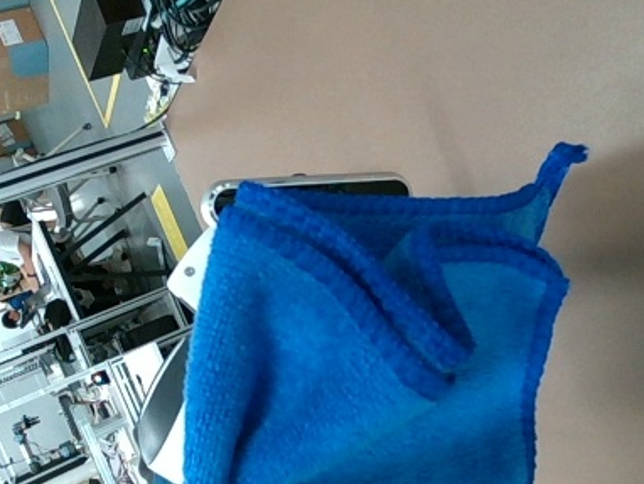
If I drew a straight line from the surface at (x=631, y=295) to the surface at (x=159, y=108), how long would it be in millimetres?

As the crow flies, the surface at (x=631, y=295) to the surface at (x=159, y=108) is 876 mm.

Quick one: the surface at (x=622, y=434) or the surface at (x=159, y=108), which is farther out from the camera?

Of the two, the surface at (x=159, y=108) and the surface at (x=622, y=434), the farther is the surface at (x=159, y=108).

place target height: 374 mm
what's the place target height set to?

374 mm

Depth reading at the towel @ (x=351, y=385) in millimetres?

The scene depth at the towel @ (x=351, y=385) is 155 mm.

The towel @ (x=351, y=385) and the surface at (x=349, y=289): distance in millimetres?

The estimated distance from the surface at (x=349, y=289) to the towel @ (x=351, y=385) is 24 mm.

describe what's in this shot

A crumpled blue cloth with darker blue edging lies over a tan surface, partly covering a dark object with a silver rim, with a cluttered workshop or lab area on the left.

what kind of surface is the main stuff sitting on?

It's on a plain tan or light brown tabletop.

